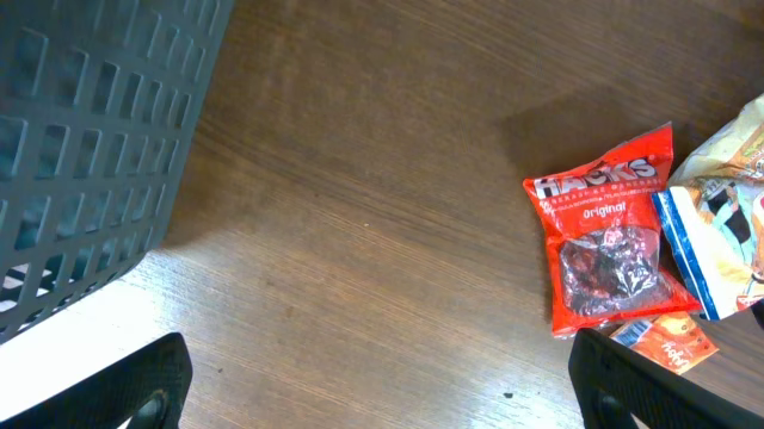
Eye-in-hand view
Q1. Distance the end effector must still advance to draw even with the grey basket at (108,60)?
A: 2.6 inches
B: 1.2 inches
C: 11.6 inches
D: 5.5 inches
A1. D: 5.5 inches

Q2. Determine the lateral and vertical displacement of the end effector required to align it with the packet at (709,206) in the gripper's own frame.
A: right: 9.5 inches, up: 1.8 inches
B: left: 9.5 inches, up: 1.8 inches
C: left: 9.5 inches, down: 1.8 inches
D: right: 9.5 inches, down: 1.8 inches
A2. D: right: 9.5 inches, down: 1.8 inches

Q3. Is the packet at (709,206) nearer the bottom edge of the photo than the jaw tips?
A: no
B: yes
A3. A: no

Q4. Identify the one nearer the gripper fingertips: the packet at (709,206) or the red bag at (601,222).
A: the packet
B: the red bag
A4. B: the red bag

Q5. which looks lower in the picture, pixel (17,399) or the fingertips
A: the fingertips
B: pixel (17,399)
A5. B: pixel (17,399)

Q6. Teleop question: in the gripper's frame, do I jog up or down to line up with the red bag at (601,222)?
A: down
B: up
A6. A: down

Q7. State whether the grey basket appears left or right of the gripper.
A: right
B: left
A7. B: left

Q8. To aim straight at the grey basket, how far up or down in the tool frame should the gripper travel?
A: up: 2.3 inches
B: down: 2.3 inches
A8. A: up: 2.3 inches

